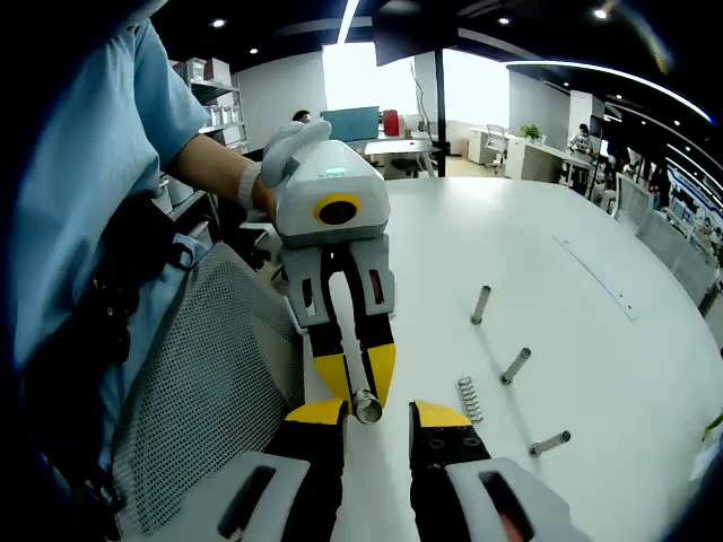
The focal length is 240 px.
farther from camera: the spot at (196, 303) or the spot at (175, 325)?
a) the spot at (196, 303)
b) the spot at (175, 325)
a
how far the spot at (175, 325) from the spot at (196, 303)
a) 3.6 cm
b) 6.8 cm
a
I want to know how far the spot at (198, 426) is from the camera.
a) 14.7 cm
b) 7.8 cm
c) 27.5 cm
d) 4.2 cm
a
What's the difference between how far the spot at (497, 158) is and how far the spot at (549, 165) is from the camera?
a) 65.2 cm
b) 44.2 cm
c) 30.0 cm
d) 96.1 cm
d
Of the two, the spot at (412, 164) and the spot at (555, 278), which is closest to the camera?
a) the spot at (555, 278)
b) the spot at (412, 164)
a
